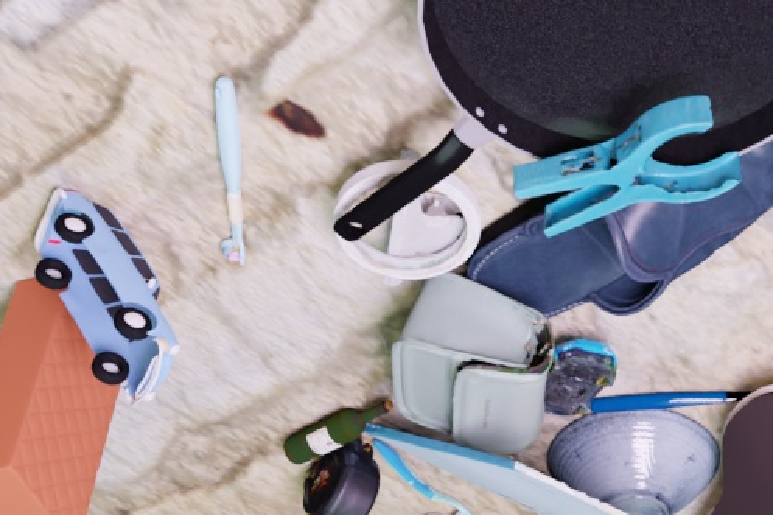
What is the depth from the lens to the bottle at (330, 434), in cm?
110.2
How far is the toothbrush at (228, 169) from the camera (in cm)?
91.1
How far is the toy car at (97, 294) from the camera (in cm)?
92.2
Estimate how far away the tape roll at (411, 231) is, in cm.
90.1
